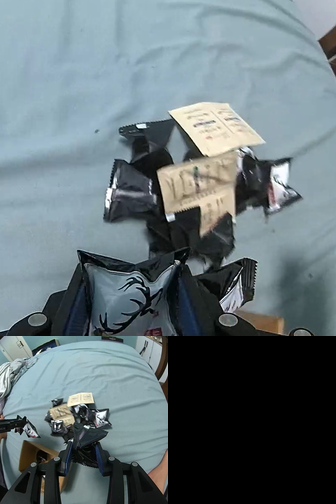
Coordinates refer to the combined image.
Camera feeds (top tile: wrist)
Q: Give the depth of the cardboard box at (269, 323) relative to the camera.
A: About 17.7 cm.
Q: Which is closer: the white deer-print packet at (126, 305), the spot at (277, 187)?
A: Going with the white deer-print packet at (126, 305).
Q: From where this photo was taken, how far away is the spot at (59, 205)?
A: The depth is 18.6 cm.
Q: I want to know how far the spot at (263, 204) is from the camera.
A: It's roughly 26.8 cm from the lens.
